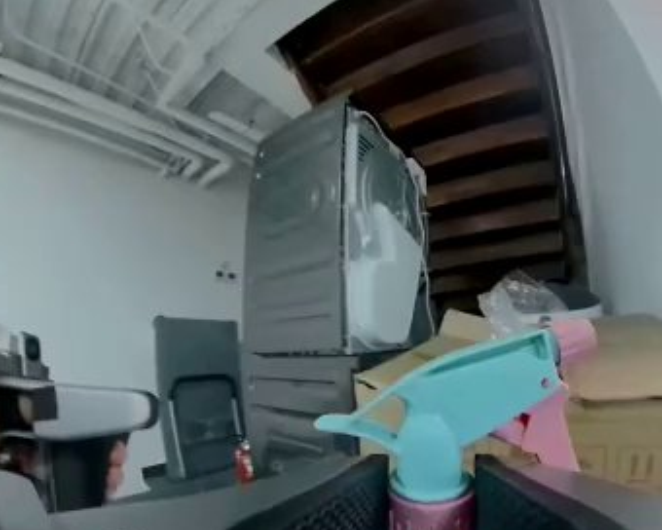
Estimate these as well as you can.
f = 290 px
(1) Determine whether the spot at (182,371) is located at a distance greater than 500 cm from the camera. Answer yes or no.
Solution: no
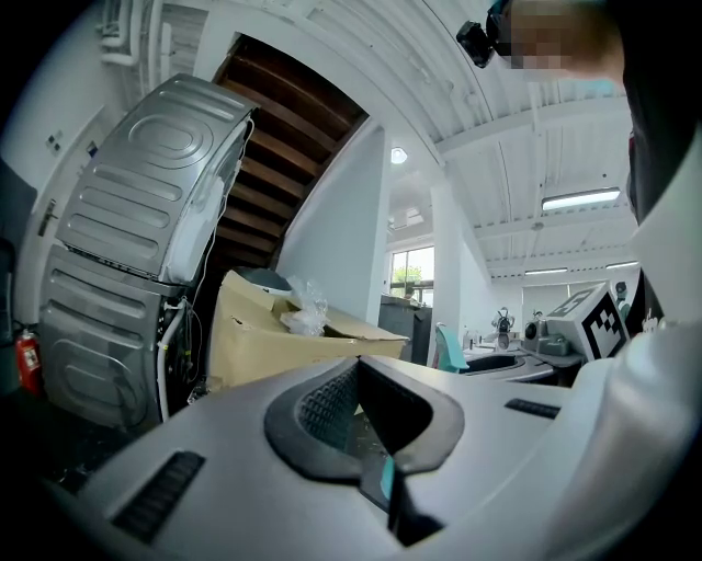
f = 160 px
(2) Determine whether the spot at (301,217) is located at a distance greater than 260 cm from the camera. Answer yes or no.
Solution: no
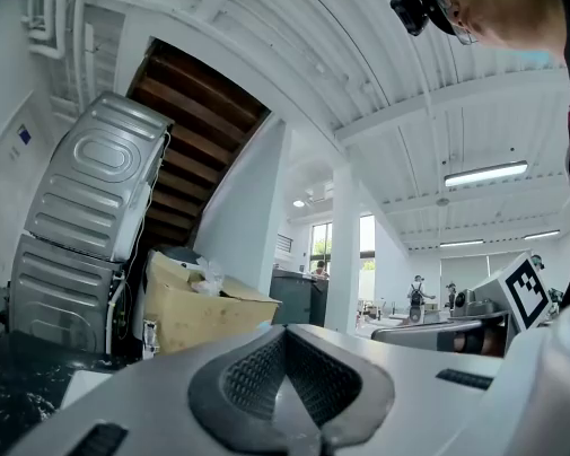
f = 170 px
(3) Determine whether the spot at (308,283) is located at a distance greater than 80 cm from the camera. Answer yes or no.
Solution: yes
